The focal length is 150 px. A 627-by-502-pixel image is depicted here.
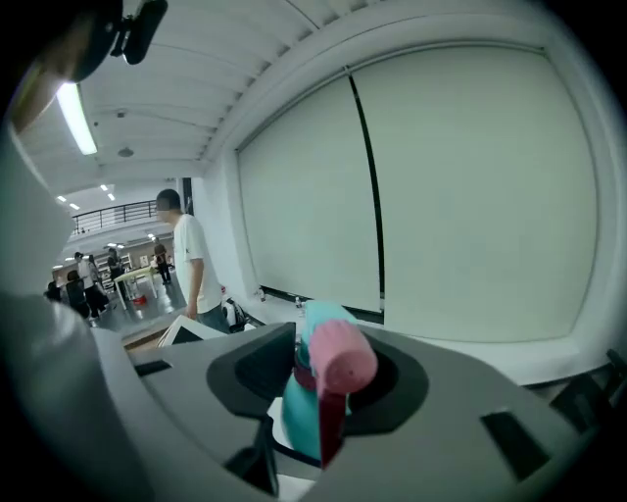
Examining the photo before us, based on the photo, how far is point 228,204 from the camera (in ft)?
6.14

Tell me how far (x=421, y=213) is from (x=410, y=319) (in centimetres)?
79.3

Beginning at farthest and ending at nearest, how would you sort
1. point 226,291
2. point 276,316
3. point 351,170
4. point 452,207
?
1. point 226,291
2. point 276,316
3. point 351,170
4. point 452,207

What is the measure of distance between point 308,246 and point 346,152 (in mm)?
893

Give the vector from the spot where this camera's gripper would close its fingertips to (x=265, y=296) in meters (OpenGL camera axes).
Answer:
(-0.766, -0.622, -1.971)

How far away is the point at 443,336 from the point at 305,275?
4.519 ft

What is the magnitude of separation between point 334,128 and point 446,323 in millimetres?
1730

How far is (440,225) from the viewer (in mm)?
751

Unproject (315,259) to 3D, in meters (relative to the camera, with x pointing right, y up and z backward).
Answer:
(-0.010, -0.078, -1.415)

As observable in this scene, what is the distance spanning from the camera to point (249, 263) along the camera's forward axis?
214.1cm

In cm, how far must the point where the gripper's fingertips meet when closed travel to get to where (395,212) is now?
100.4

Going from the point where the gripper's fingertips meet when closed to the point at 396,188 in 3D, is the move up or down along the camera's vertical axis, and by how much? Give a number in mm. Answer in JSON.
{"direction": "up", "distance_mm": 462}

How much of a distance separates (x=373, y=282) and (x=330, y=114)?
56.82 inches

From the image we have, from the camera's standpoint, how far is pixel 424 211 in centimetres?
78.9

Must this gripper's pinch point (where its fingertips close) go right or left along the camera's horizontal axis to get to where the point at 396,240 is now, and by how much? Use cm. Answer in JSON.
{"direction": "right", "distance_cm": 55.0}

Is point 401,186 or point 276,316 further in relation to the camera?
point 276,316

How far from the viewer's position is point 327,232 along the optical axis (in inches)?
49.86

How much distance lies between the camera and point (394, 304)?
104.0 cm

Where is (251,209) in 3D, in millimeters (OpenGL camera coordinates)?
(-909, 580, -1904)

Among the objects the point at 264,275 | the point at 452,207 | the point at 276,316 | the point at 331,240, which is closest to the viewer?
the point at 452,207

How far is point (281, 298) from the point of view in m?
2.04

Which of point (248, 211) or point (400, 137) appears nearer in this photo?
point (400, 137)

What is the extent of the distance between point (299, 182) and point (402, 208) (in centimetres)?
93.2

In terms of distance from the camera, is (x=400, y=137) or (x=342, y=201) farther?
(x=342, y=201)

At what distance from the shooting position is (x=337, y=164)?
1063 millimetres

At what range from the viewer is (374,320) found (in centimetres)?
122.5

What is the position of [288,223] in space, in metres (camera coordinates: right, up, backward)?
(-0.301, 0.298, -1.528)
